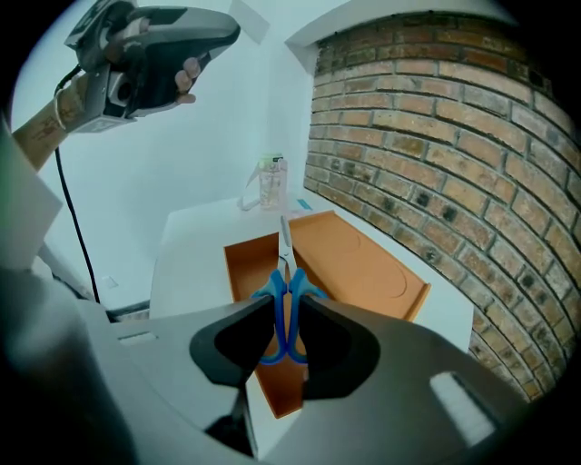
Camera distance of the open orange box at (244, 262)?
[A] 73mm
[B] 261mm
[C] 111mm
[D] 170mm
[B]
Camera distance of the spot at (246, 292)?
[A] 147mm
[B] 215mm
[B]
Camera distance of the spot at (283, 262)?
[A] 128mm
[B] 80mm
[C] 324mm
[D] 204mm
[A]
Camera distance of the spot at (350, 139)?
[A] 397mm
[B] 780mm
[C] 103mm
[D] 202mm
[A]
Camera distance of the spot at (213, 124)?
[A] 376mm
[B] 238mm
[A]
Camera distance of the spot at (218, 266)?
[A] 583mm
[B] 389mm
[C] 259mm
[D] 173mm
[C]
